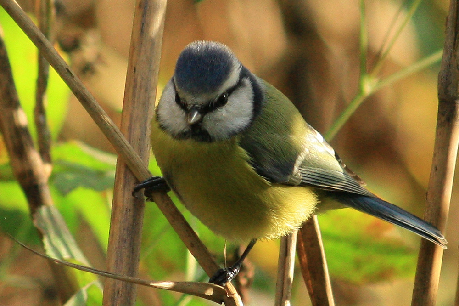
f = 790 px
Depth reading at the bird at (x=250, y=155) in centimetres? Round it. Don't use digits.
Answer:
twenty-four centimetres
Find the distance between the spot at pixel (x=23, y=128) and the camera. Report lengths in centimetres. Round it. Don't use digits.
Answer:
twenty-five centimetres
Are the camera and the spot at pixel (x=198, y=194) separated by more than 10 centimetres? Return a boolean.
Answer:
true
